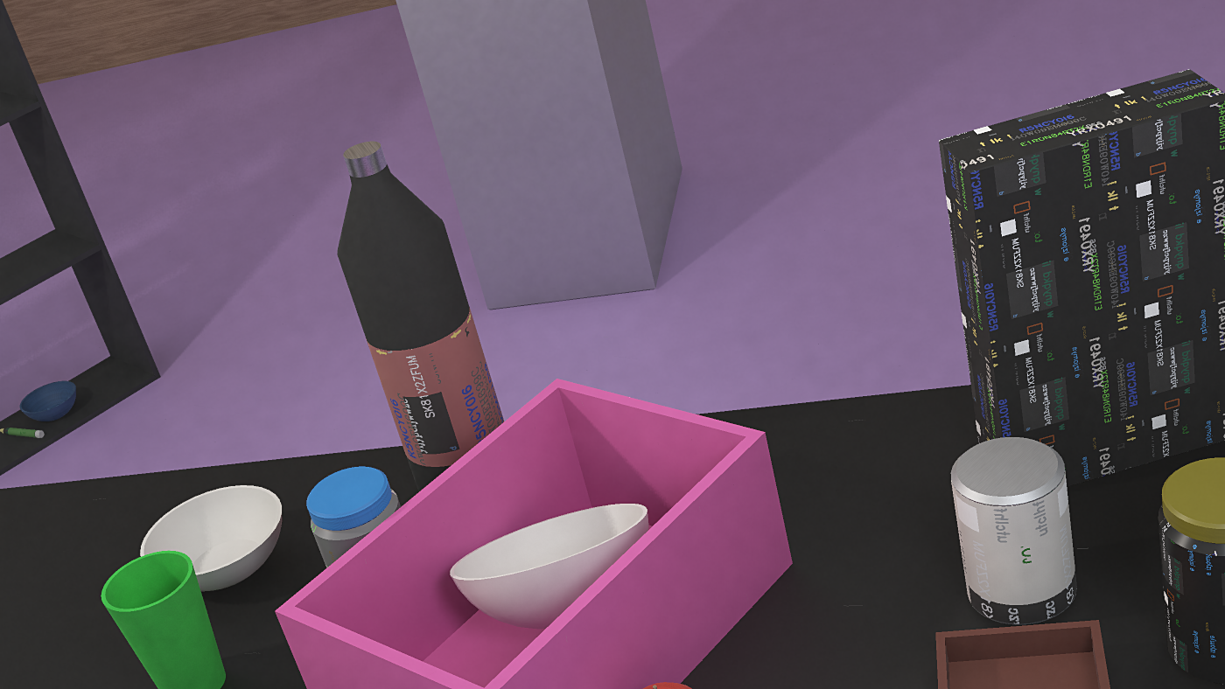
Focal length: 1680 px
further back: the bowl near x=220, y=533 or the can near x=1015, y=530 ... the bowl
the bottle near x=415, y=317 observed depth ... 132 cm
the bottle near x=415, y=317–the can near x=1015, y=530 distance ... 50 cm
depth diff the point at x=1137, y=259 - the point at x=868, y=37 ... -253 cm
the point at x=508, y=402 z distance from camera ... 271 cm
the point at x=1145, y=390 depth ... 122 cm
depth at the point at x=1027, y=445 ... 113 cm
